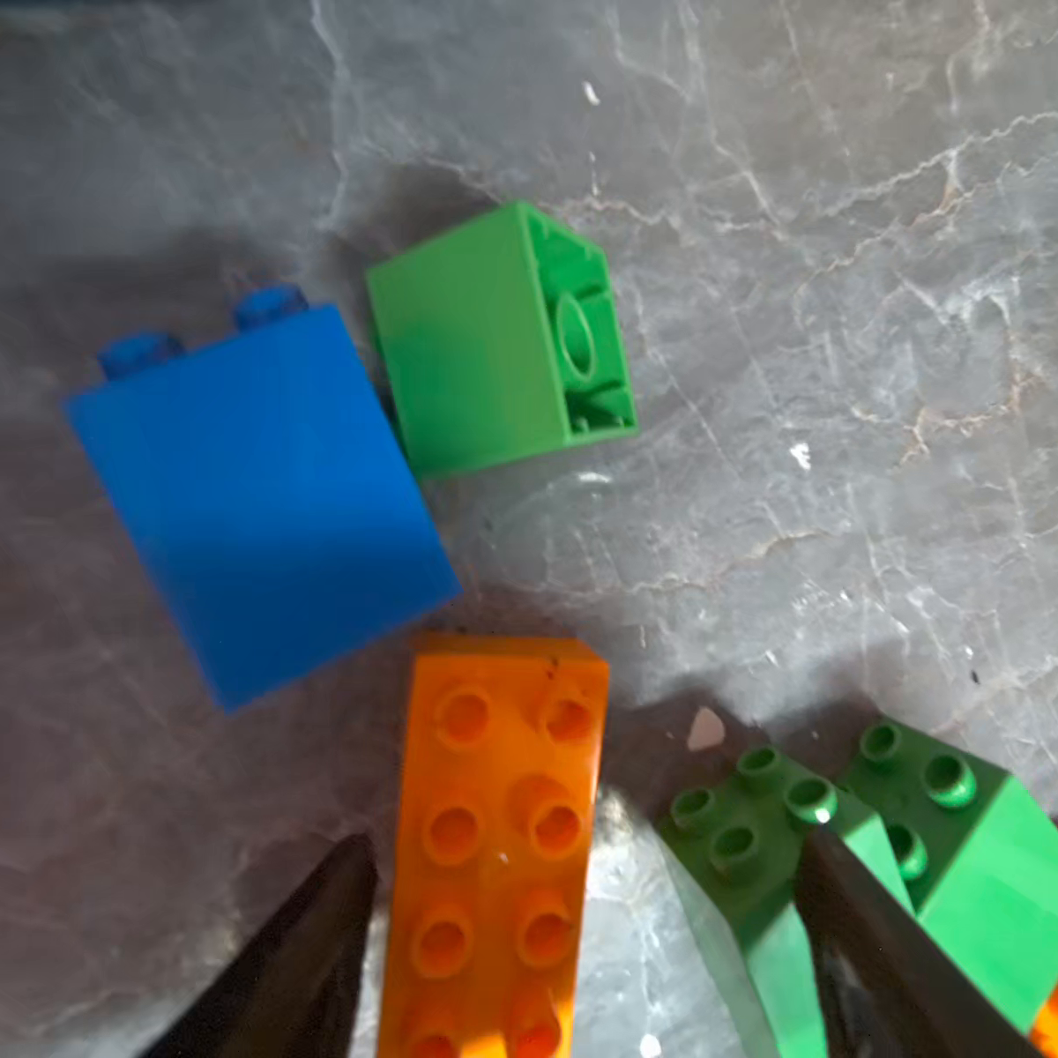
In pixel coordinates where y counts downward from the top row, which of the blue block seen at (263, 503) or the green block seen at (495, 339) has the larger y value?
=> the blue block
Viewing this photo upside down, on which side of the green block seen at (495, 339) does the blue block seen at (263, 503) appear: right or left?
=> right
If the picture loses rows of pixels from its top, does the blue block seen at (263, 503) outlast the green block seen at (495, 339)?
=> yes
In a pixel editor, which arrow, right or left, would you hold to drag a marker placed on the blue block seen at (263, 503) over to the green block seen at (495, 339)?
=> right
